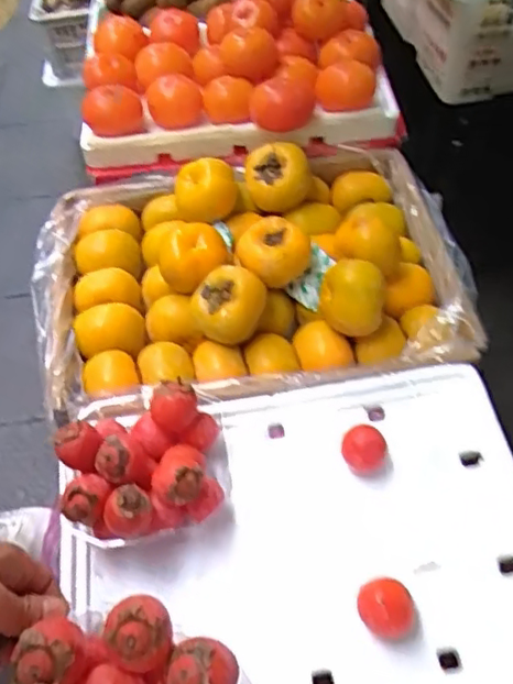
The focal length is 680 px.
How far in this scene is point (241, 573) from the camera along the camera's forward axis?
62.2 centimetres

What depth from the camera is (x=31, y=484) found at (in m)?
1.092

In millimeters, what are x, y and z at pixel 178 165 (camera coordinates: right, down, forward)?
(-100, -227, 864)

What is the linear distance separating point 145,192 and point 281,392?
331 mm

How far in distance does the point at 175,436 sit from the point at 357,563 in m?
0.199

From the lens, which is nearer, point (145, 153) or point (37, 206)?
point (145, 153)

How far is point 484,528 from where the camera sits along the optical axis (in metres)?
0.619

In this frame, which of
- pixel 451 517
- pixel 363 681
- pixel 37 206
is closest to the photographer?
pixel 363 681

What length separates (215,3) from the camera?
929 mm

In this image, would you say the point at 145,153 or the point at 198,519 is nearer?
the point at 198,519

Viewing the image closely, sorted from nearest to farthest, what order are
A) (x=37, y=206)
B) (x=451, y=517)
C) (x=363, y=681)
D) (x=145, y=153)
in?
(x=363, y=681)
(x=451, y=517)
(x=145, y=153)
(x=37, y=206)

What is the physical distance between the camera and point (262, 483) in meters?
0.668

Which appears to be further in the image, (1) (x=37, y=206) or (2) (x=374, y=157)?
(1) (x=37, y=206)

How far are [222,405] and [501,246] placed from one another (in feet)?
2.496

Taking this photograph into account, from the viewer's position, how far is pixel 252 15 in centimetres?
85.5

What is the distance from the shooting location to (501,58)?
31.59 inches

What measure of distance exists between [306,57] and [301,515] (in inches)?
22.83

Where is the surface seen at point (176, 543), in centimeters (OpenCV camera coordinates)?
(-7.0, 17.5, 60.0)

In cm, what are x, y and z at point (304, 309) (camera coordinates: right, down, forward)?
(5.5, -3.8, 78.6)

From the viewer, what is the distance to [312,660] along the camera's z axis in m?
0.570

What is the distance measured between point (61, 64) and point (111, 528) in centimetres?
104.7

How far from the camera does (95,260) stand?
2.733 ft

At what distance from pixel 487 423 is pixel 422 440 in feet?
0.212
